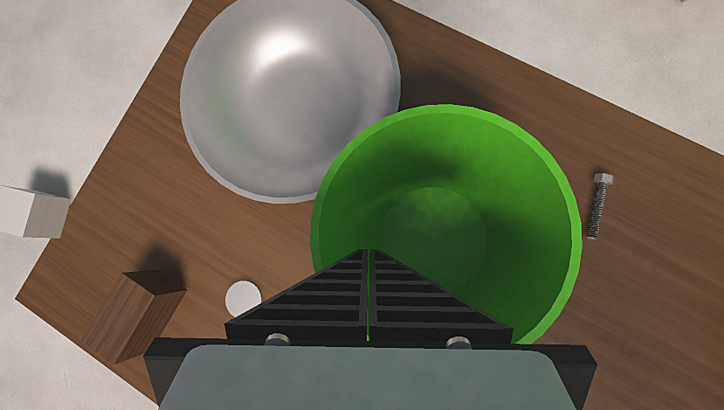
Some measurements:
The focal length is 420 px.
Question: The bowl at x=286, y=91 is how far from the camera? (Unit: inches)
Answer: 9.5 in

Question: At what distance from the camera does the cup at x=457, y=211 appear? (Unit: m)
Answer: 0.220 m

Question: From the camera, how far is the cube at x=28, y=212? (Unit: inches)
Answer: 9.1 in

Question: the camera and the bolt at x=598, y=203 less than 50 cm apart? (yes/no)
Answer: Yes

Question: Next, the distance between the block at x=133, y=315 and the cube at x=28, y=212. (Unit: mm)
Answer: 89 mm

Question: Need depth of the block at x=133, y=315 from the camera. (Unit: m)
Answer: 0.210 m

